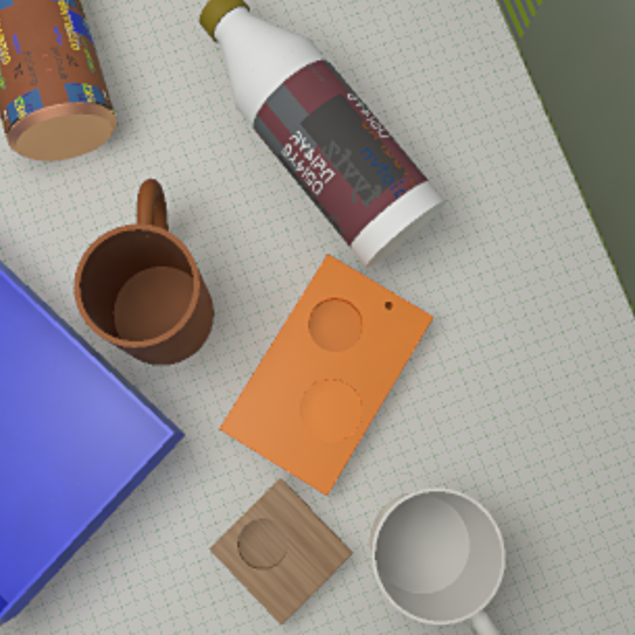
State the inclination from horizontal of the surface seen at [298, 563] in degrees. 1
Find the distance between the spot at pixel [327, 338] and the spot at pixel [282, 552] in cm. 13.3
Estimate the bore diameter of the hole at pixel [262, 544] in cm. 3.0
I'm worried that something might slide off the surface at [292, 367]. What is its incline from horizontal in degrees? 0
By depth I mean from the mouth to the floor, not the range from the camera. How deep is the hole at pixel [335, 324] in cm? 0.7
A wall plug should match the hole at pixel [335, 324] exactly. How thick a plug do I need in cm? 3.3
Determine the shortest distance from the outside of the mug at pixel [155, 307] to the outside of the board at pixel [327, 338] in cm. 3.7
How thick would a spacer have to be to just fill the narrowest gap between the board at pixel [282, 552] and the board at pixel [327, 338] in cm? 0.5
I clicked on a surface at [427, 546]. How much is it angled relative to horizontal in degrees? 0
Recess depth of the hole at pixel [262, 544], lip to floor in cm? 0.8
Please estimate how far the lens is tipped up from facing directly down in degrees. 10
